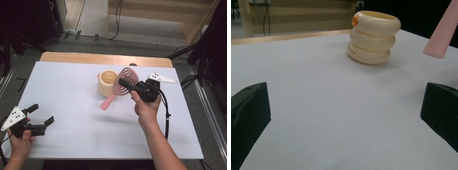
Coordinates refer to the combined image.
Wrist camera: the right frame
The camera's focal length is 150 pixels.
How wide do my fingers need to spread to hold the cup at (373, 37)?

3.8 inches.

